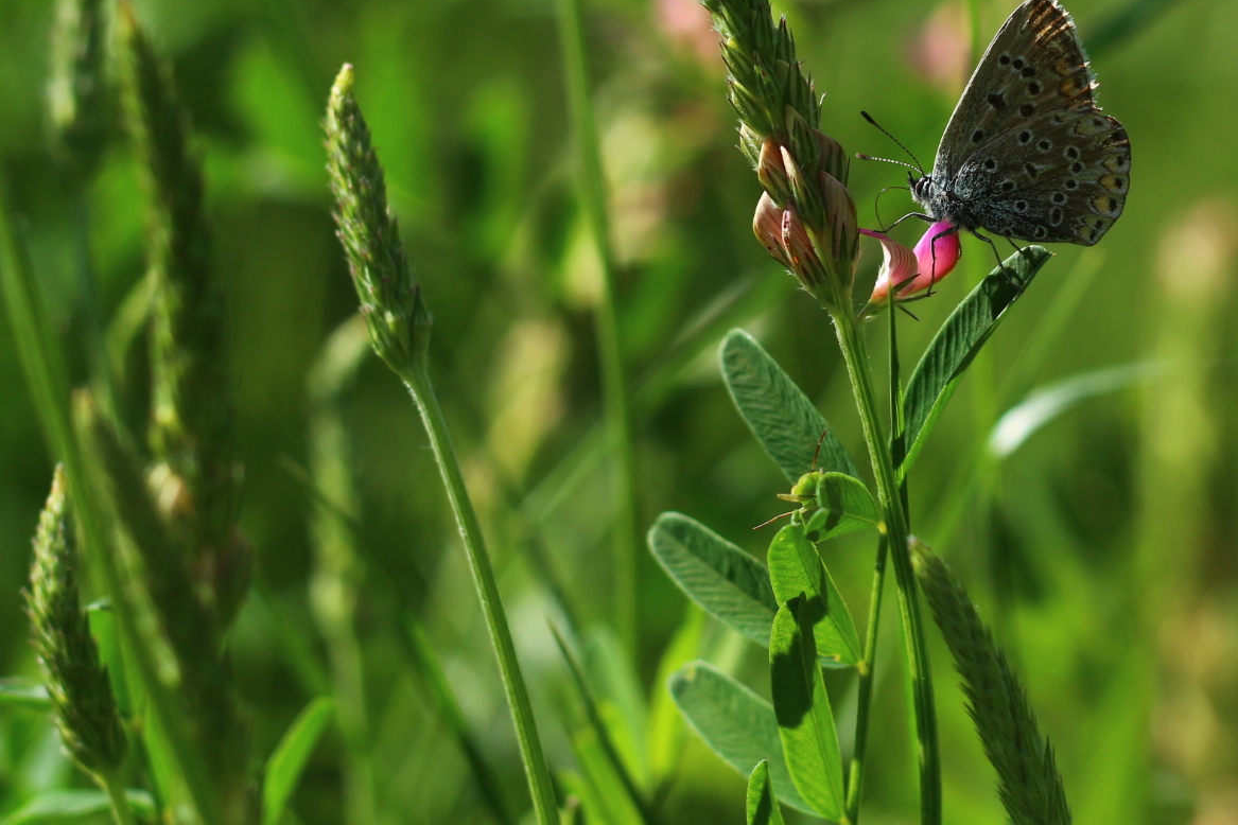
The longest side of the green leaflet at (961,347) is approximately 18mm.
Measured from the camera, the closer of the green stem at (586,191) and the green leaflet at (961,347) is the green leaflet.
The 3D distance between the green stem at (586,191) and the green leaflet at (961,347) comes to 54mm.
As far as I can tell, the brown butterfly wing at (1036,136) is 205mm from the camera.
